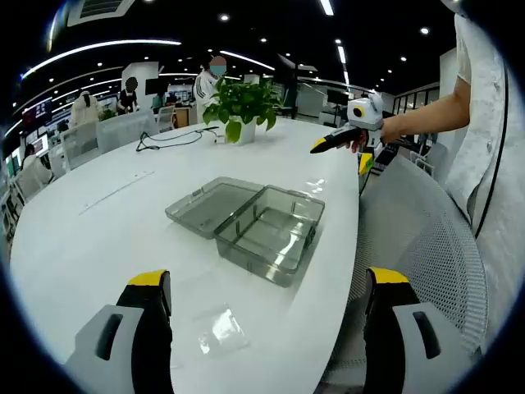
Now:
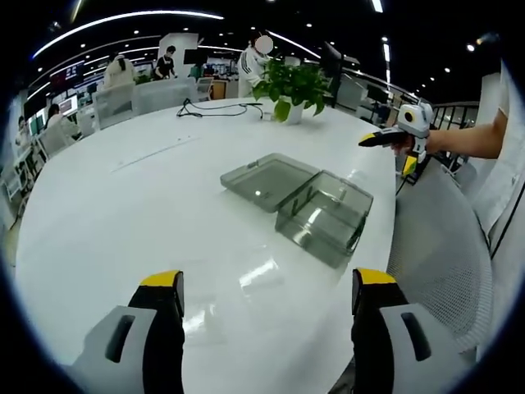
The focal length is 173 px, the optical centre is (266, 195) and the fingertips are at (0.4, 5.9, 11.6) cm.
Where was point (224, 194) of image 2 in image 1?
[170, 227]
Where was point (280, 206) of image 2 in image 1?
[219, 231]
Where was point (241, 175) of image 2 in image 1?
[186, 205]
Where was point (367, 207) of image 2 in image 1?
[318, 215]
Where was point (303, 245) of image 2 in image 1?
[249, 267]
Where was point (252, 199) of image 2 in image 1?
[194, 228]
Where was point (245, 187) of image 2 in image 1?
[189, 217]
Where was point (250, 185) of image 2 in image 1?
[194, 213]
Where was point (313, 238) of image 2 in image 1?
[260, 258]
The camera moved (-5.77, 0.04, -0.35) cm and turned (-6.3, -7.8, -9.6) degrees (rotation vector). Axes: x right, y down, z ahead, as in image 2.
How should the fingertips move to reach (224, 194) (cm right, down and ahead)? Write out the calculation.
In image 1: (170, 227)
Lens distortion: too large to triangulate
Depth by eye ≈ 29.8 cm
Right of the camera = (x - centre x) · depth / focal length = (224 - 266) · 29.8 / 173 = -7.2 cm
Down from the camera = (y - centre y) · depth / focal length = (194 - 195) · 29.8 / 173 = -0.2 cm
Offset = (right, down, depth) - fingertips = (-7.2, -0.2, 29.8) - (0.4, 5.9, 11.6) = (-7.6, -6.1, 18.2) cm
Between the fingers? no
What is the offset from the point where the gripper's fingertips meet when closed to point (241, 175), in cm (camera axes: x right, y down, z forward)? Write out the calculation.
In image 1: (186, 205)
Lens distortion: too large to triangulate
Depth by eye ≈ 30.8 cm
Right of the camera = (x - centre x) · depth / focal length = (241 - 266) · 30.8 / 173 = -4.5 cm
Down from the camera = (y - centre y) · depth / focal length = (175 - 195) · 30.8 / 173 = -3.6 cm
Offset = (right, down, depth) - fingertips = (-4.5, -3.6, 30.8) - (0.4, 5.9, 11.6) = (-4.9, -9.5, 19.2) cm
Between the fingers? no
